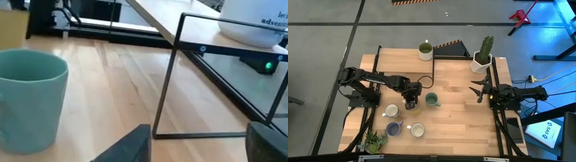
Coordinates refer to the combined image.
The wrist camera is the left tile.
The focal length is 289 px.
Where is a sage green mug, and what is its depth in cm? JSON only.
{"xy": [19, 101], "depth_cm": 27.1}
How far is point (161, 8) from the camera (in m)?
0.499
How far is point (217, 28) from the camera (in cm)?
42.4
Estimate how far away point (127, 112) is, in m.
0.437
